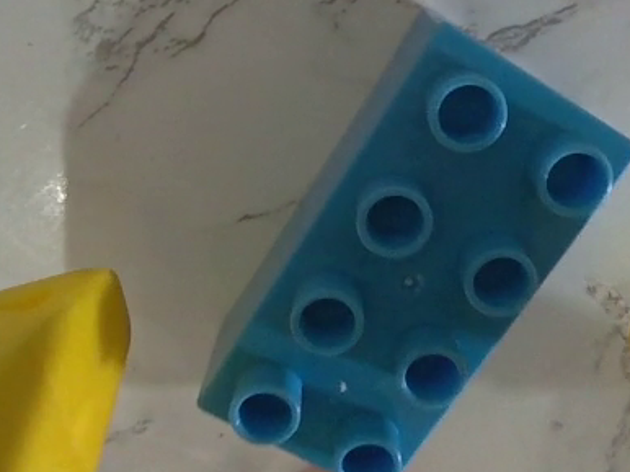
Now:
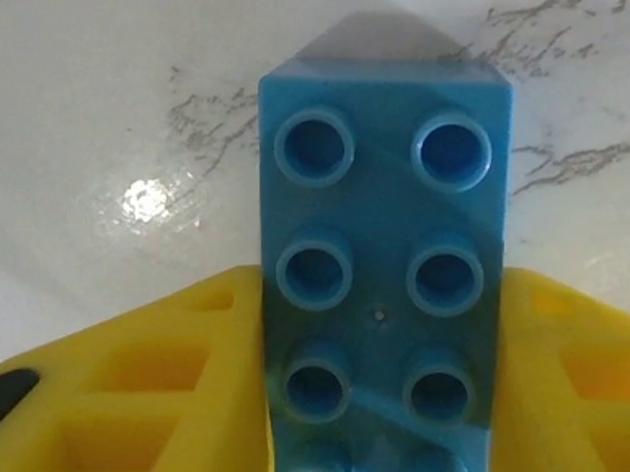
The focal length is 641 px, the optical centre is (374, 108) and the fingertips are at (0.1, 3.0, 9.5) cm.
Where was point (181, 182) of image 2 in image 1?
[94, 95]
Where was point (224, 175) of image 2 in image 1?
[139, 84]
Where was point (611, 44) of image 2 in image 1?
out of view
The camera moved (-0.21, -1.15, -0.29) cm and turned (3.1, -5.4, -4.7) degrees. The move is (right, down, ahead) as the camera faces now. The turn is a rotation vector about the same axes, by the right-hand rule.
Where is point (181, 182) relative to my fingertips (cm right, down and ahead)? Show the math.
Same point in image 1: (94, 95)
Lens distortion: small
With the camera's turn undone = (94, 95) rotated by (-3.1, 5.4, 4.7) degrees = (164, 110)
Shift in y = 110 - 182 = -72 px
Pixels from centre = 110 - 108 = 2 px
Depth = (focal length · move down - pixels from centre · move ahead) / shift = (641 · (-1.15) - 2 · (-0.29)) / (-72) = (-737.15 - (-0.58)) / (-72) = -736.57 / (-72) = 10.2 cm
Right of the camera = (x - centre x) · depth / focal length = (181 - 374) · 10.2 / 641 = -3.1 cm
Down from the camera = (y - centre y) · depth / focal length = (182 - 108) · 10.2 / 641 = 1.2 cm
From the fingertips = (right, down, depth) - fingertips = (-3.1, 1.2, 10.2) - (0.1, 3.0, 9.5) = (-3.2, -1.8, 0.7) cm
Is that point where the fingertips would close? maybe
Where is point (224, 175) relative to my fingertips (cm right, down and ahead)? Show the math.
Same point in image 1: (139, 84)
Lens distortion: small
With the camera's turn undone = (139, 84) rotated by (-3.1, 5.4, 4.7) degrees = (207, 103)
Shift in y = 103 - 175 = -72 px
Pixels from centre = 103 - 108 = -5 px
Depth = (focal length · move down - pixels from centre · move ahead) / shift = (641 · (-1.15) - (-5) · (-0.29)) / (-72) = (-737.15 - 1.45) / (-72) = -738.6 / (-72) = 10.3 cm
Right of the camera = (x - centre x) · depth / focal length = (224 - 374) · 10.3 / 641 = -2.4 cm
Down from the camera = (y - centre y) · depth / focal length = (175 - 108) · 10.3 / 641 = 1.1 cm
From the fingertips = (right, down, depth) - fingertips = (-2.4, 1.1, 10.3) - (0.1, 3.0, 9.5) = (-2.5, -1.9, 0.8) cm
Is that point where the fingertips would close? maybe
